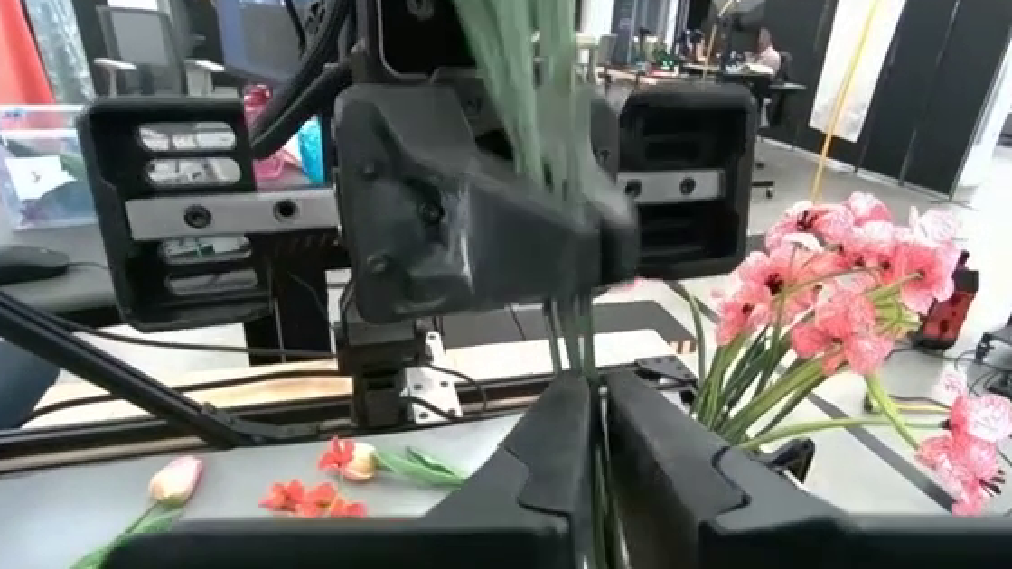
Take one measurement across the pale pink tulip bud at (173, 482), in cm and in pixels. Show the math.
Real size ~ 4.5 cm
Edge pixels: (163, 502), (187, 456)
Apparent size = sqrt((187 - 163)**2 + (502 - 456)**2) = 52 px
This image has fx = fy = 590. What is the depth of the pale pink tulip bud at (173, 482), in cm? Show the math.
Distance = focal length * real size / apparent size = 590 * 4.5 / 52 = 51.1 cm
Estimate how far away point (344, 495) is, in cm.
53.8
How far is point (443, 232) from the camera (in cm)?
14.4
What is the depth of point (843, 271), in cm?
23.4
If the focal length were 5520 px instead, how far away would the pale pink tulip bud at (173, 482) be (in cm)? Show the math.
Distance = focal length * real size / apparent size = 5520 * 4.5 / 52 = 477.7 cm
